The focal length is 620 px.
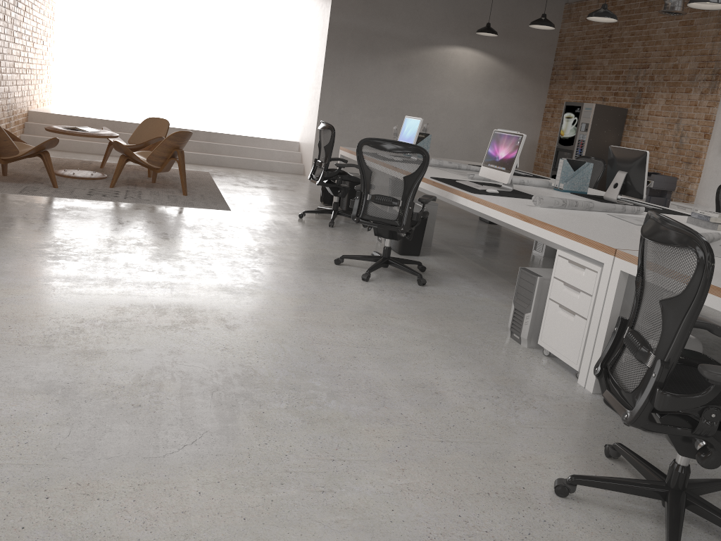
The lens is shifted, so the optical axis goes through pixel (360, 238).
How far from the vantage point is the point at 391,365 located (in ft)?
10.8

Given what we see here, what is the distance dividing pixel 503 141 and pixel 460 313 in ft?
5.49

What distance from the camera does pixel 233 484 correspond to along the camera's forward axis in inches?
82.9

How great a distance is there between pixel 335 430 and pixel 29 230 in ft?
11.5

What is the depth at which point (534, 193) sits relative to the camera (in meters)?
5.41

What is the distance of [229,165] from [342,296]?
6.77 m

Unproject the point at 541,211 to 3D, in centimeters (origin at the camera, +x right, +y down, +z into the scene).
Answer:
(123, -18, 423)

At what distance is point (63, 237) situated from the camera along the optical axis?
15.8ft

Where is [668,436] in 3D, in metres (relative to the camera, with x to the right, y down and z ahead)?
(1.04, 0.67, 2.11)

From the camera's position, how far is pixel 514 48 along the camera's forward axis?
1104 cm

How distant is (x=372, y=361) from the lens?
3.30m

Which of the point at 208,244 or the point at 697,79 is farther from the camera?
the point at 697,79

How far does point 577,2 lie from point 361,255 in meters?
8.03

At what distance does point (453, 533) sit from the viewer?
79.3 inches

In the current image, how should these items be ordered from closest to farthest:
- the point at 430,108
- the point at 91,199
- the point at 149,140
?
the point at 91,199, the point at 149,140, the point at 430,108

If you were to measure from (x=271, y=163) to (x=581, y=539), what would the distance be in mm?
9262

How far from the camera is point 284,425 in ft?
8.29

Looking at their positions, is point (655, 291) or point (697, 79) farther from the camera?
point (697, 79)

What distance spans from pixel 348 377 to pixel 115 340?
1.17m

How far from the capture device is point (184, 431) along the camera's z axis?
2385 mm

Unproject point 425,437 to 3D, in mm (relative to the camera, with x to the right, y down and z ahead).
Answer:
(270, 825, 2588)

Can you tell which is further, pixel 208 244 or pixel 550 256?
pixel 550 256

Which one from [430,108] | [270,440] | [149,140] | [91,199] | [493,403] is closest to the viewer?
[270,440]
